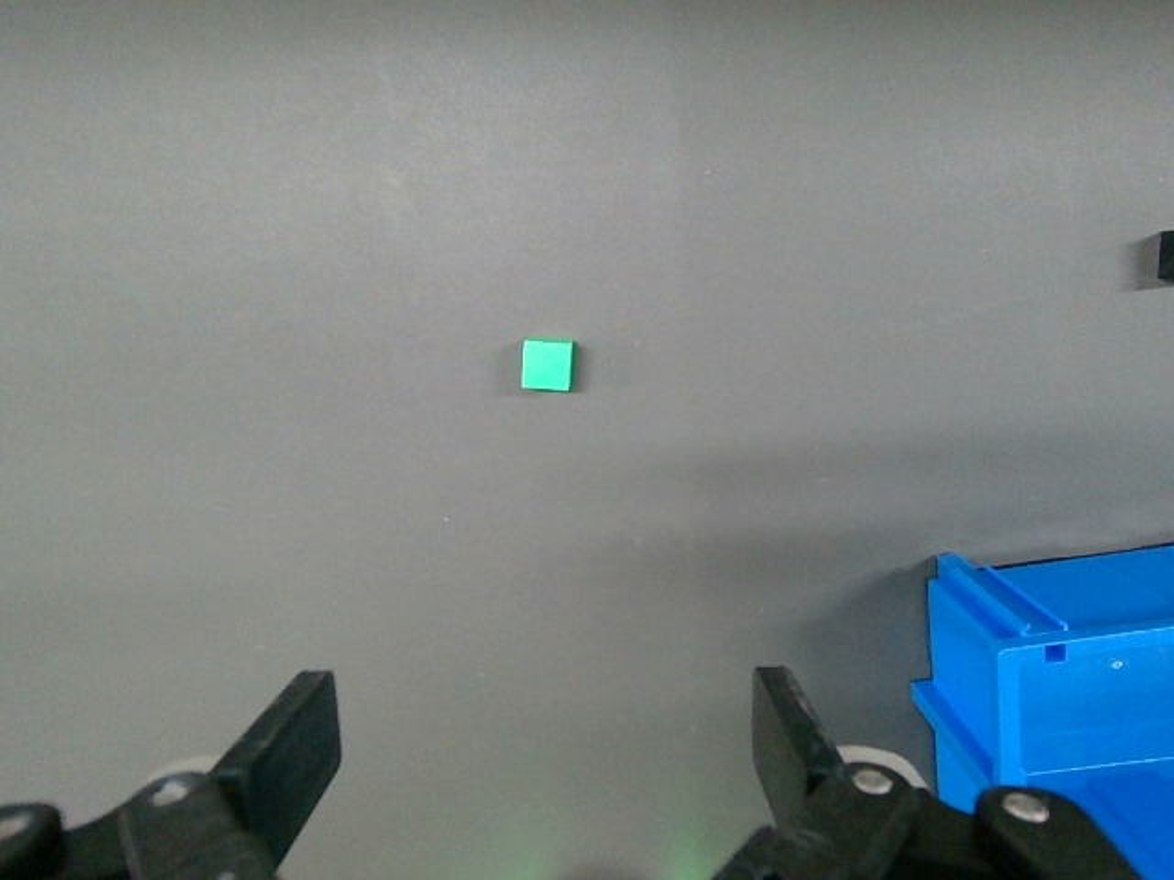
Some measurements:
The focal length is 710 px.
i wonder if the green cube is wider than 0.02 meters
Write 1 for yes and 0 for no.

1

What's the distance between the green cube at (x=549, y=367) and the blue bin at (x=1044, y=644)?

Roughly 0.376 meters.

